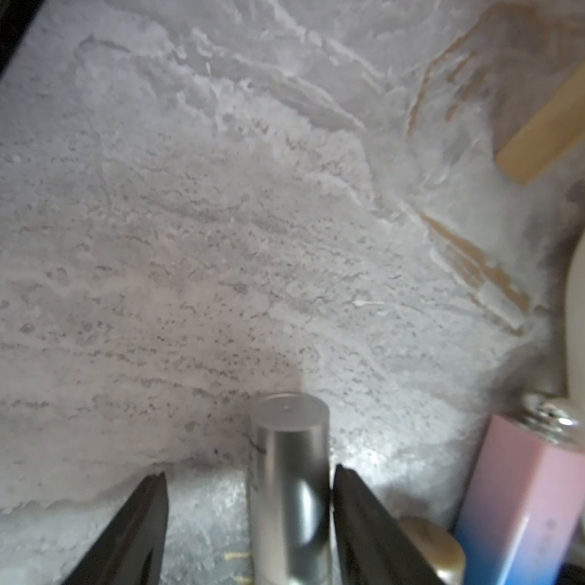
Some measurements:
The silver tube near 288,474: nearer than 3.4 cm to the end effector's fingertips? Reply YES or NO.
YES
